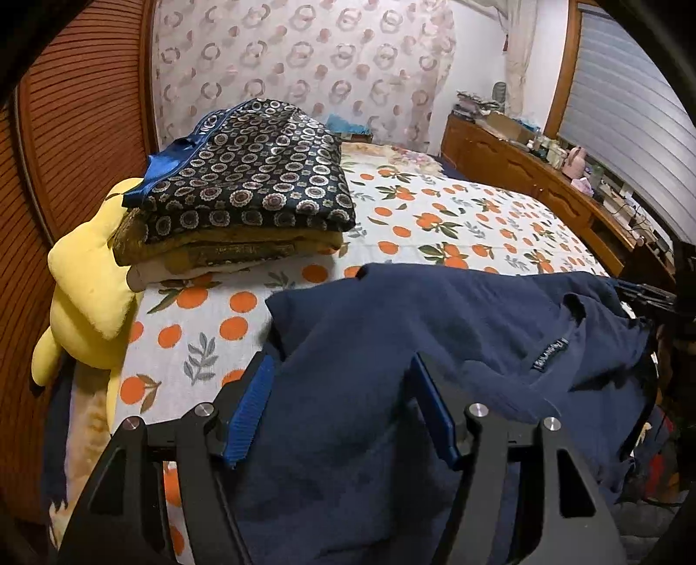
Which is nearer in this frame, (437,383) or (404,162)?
(437,383)

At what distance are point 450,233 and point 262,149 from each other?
0.210 metres

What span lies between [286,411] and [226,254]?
12.4 centimetres

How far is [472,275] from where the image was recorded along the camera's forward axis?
19.5cm

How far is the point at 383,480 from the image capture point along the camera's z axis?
0.093 m

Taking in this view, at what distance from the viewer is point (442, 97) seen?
5.210 ft

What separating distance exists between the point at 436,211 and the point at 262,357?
270 mm

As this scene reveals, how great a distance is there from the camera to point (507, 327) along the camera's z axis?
0.168 m

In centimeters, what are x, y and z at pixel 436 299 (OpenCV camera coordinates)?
(6.1, 0.4, 16.5)

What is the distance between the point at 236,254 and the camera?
185 millimetres

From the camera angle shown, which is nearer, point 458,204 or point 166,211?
point 166,211

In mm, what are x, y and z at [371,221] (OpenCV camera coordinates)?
(30, -73, 262)

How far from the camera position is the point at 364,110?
5.354 ft

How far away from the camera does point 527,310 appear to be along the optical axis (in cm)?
18.7

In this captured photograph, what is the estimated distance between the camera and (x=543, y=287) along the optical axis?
0.700ft

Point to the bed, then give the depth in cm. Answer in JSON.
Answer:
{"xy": [435, 217], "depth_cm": 28.7}

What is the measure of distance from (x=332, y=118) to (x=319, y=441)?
203.2cm

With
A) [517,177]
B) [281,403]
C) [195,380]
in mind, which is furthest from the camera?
[517,177]
